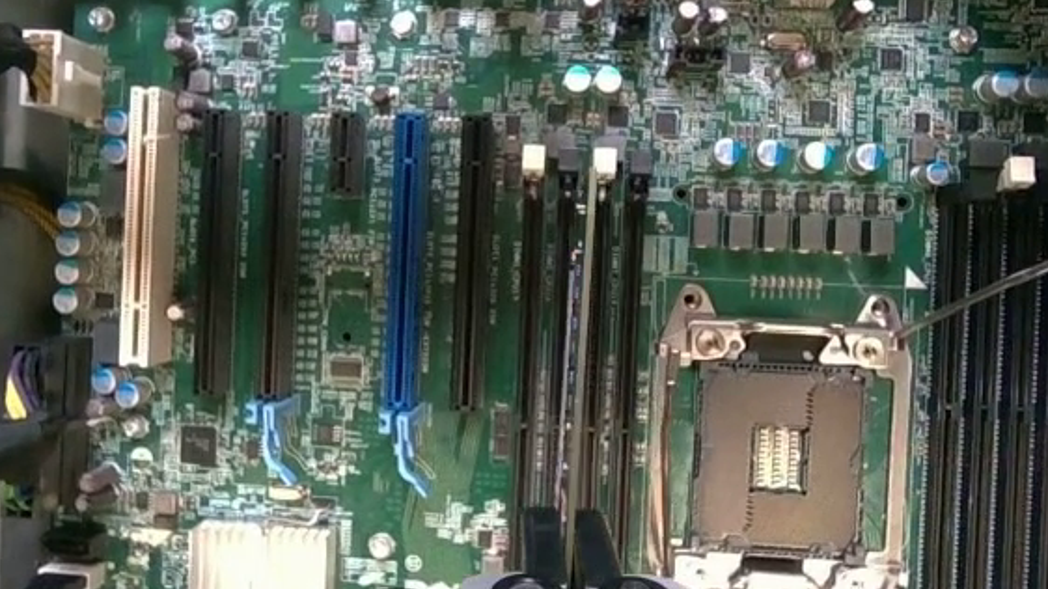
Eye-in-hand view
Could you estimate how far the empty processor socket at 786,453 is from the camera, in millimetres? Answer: Looks like 224 mm.
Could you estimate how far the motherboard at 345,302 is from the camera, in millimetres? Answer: Looks like 234 mm.
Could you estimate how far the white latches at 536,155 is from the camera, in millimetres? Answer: Looks like 211 mm.
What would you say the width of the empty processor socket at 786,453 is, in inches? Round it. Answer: Roughly 2 in.
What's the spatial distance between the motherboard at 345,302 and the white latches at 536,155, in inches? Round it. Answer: I get 3 in.
